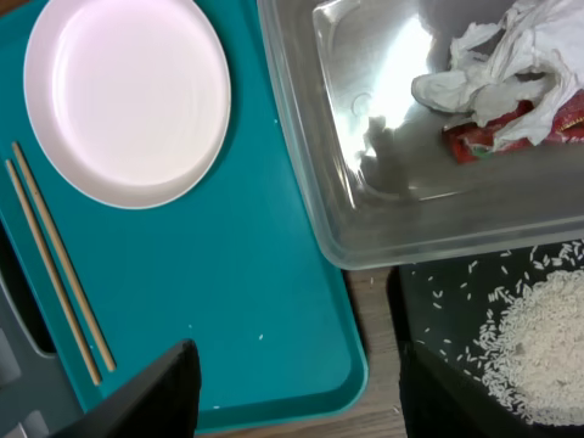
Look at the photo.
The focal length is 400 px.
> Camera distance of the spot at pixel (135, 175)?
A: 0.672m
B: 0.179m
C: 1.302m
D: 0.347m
D
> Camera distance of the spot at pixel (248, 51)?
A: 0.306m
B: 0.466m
A
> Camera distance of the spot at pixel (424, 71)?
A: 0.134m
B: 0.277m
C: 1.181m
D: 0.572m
B
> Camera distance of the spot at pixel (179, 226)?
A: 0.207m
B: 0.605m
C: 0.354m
C
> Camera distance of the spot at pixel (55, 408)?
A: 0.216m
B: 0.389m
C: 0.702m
B
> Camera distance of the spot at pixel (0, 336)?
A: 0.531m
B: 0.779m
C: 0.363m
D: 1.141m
C
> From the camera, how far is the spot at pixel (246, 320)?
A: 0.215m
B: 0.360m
B
